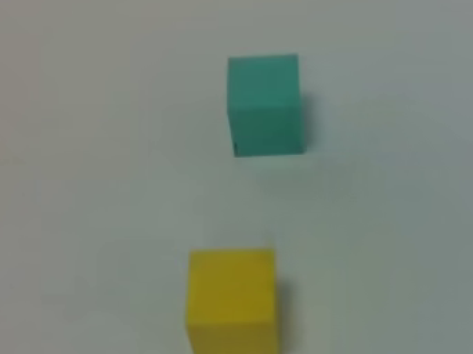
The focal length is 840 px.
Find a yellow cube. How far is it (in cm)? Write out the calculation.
Position in the image: (231, 288)
Edge pixels: (188, 308), (276, 304)
Size in the image = √((276 - 188)² + (308 - 304)²) = 88 px
Actual size ≈ 3.8 cm
Depth = focal length × actual size / size in the image = 840 × 3.8 / 88 = 36.3 cm
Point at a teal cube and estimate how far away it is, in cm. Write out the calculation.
Position in the image: (262, 83)
Edge pixels: (262, 57), (267, 155)
Size in the image = √((267 - 262)² + (155 - 57)²) = 98 px
Actual size ≈ 5.3 cm
Depth = focal length × actual size / size in the image = 840 × 5.3 / 98 = 45.4 cm
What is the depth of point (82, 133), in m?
0.482
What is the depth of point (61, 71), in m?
0.514
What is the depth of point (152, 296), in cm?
41.4
